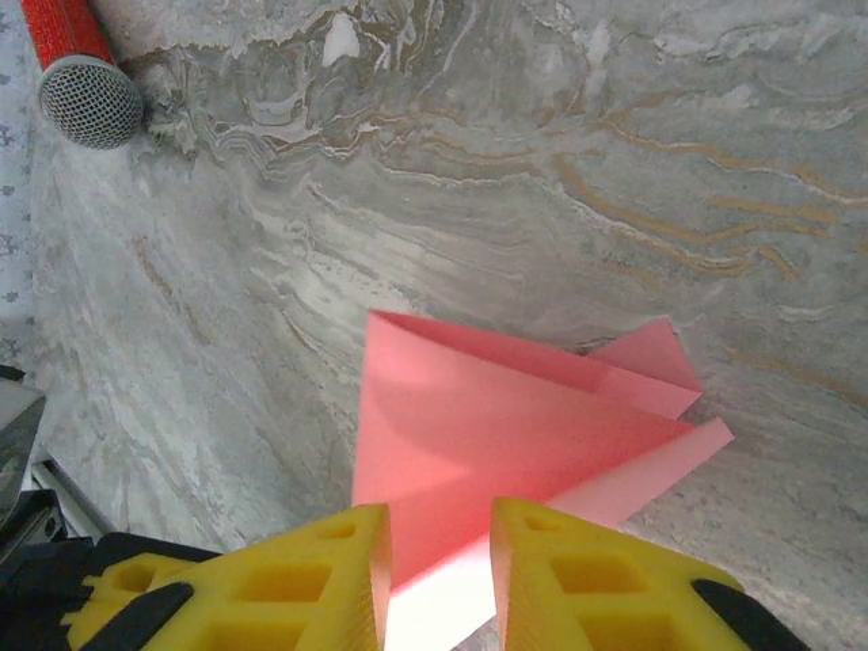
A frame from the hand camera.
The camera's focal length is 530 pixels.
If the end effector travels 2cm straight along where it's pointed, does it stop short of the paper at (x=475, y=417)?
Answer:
Yep
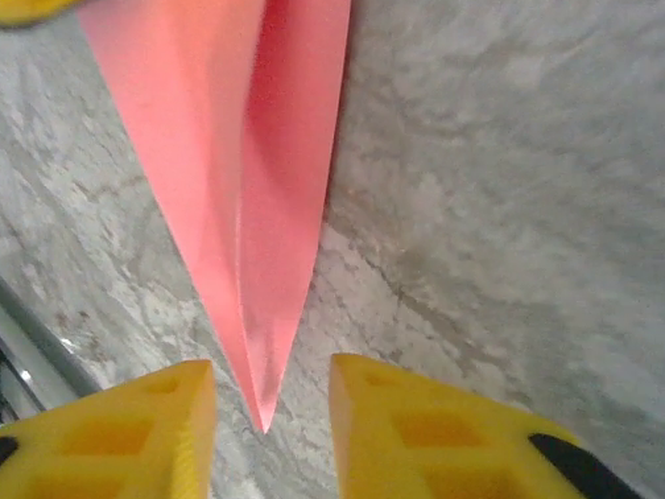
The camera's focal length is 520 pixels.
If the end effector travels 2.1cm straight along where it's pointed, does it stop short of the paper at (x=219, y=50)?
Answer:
Yep
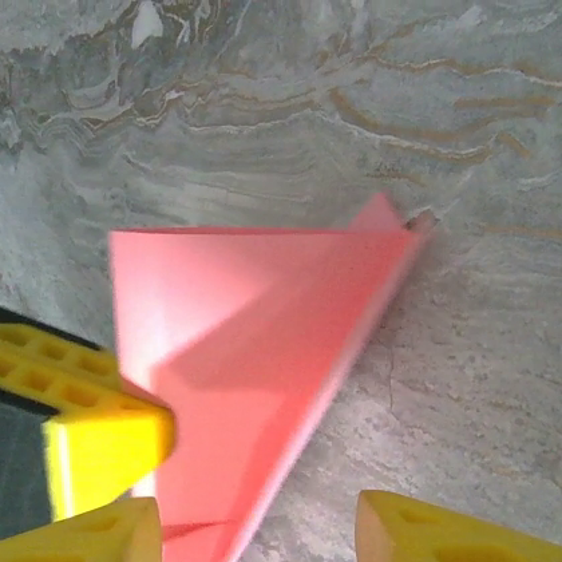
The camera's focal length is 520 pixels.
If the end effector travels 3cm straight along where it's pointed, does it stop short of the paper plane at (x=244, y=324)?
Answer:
Yep
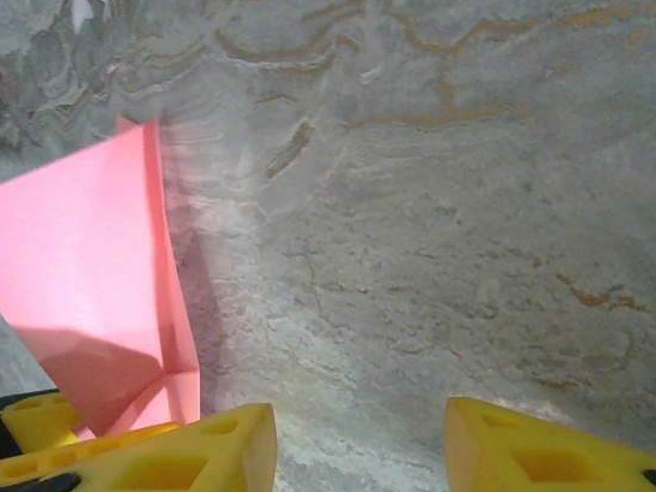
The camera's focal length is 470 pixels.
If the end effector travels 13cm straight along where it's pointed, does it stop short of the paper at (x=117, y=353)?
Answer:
Nope
